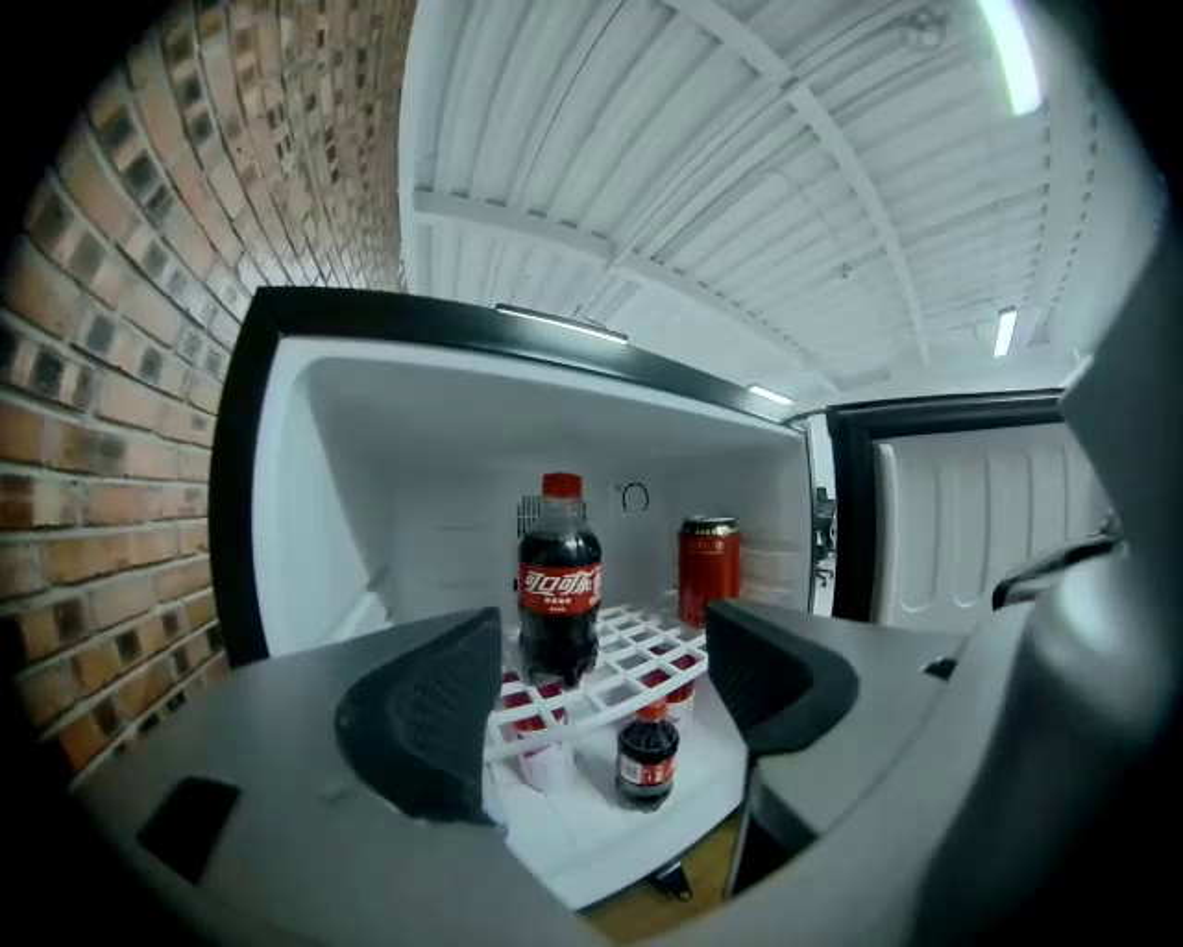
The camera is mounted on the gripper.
Next, the distance between the red can at (708, 541) and the cola bottle at (561, 550).
Answer: 150 millimeters
how wide the cola bottle at (561, 550) is?
Answer: 55 millimeters
Need the closer of the cola bottle at (561, 550) and the red can at (708, 541) to the camera.
Answer: the cola bottle
